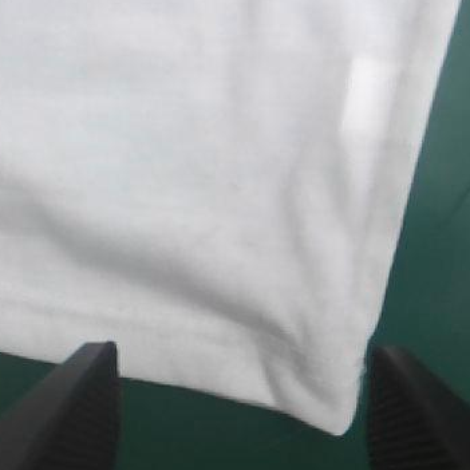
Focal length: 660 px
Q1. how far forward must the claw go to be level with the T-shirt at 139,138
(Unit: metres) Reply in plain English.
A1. The forward offset of the T-shirt at 139,138 from the gripper's fingertips along the gripper's axis is 0.085m.

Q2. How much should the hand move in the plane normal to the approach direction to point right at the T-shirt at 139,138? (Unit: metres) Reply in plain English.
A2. To line the gripper up with the T-shirt at 139,138 in its own frame, it should move 0.029m to the left and 0.027m up.

